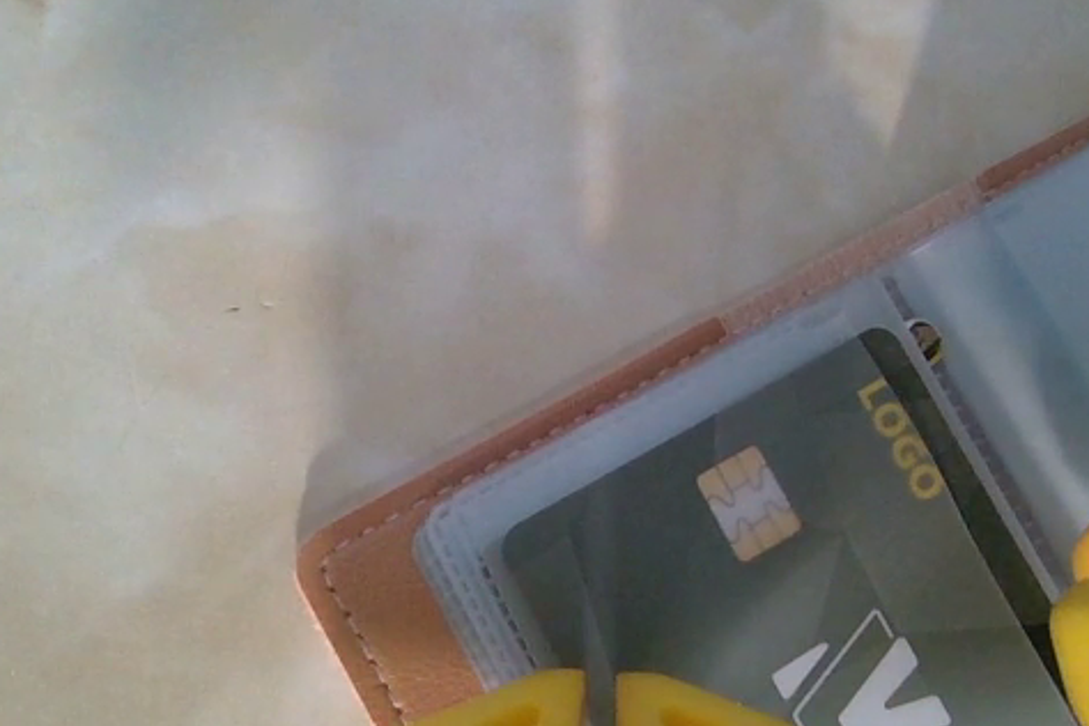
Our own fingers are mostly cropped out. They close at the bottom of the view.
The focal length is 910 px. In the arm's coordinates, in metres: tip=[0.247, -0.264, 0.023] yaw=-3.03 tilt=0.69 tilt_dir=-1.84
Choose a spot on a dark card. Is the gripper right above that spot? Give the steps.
Dark card: at (793, 543)
Going straight down, the gripper lands at: (572, 701)
Error right in the picture ≈ 0.022 m
Error up in the picture ≈ 0.018 m
Picture right, in the arm's axes = (cos(yaw), sin(yaw)) = (cos(-3.03), sin(-3.03)) = (-0.994, -0.111)
Picture up, in the arm's axes = (-sin(yaw), cos(yaw)) = (0.111, -0.994)
Move = error right × picture right + error up × picture up = 0.022 × (-0.994, -0.111) + 0.018 × (0.111, -0.994) = (-0.020, -0.020) m
Target = tip + move = (0.247, -0.264) + (-0.020, -0.020) = (0.227, -0.284) m
Length of the move = √((-0.020)² + (-0.020)²) = 0.028 m
Lined up (within 0.02 m)? 0.028 ≥ 0.02, so no
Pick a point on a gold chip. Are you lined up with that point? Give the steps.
Gold chip: at (743, 501)
Going straight down, the gripper lands at: (572, 701)
Error right in the picture ≈ 0.016 m
Error up in the picture ≈ 0.022 m
Picture right, in the arm's axes = (cos(yaw), sin(yaw)) = (cos(-3.03), sin(-3.03)) = (-0.994, -0.111)
Picture up, in the arm's axes = (-sin(yaw), cos(yaw)) = (0.111, -0.994)
Move = error right × picture right + error up × picture up = 0.016 × (-0.994, -0.111) + 0.022 × (0.111, -0.994) = (-0.013, -0.024) m
Target = tip + move = (0.247, -0.264) + (-0.013, -0.024) = (0.234, -0.288) m
Length of the move = √((-0.013)² + (-0.024)²) = 0.027 m
Lined up (within 0.02 m)? 0.027 ≥ 0.02, so no
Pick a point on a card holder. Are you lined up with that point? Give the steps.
Card holder: at (391, 600)
Going straight down, the gripper lands at: (572, 701)
Error right in the picture ≈ -0.022 m
Error up in the picture ≈ 0.012 m
Picture right, in the arm's axes = (cos(yaw), sin(yaw)) = (cos(-3.03), sin(-3.03)) = (-0.994, -0.111)
Picture up, in the arm's axes = (-sin(yaw), cos(yaw)) = (0.111, -0.994)
Move = error right × picture right + error up × picture up = -0.022 × (-0.994, -0.111) + 0.012 × (0.111, -0.994) = (0.023, -0.009) m
Target = tip + move = (0.247, -0.264) + (0.023, -0.009) = (0.270, -0.273) m
Length of the move = √(0.023² + (-0.009)²) = 0.025 m
Lined up (within 0.02 m)? 0.025 ≥ 0.02, so no
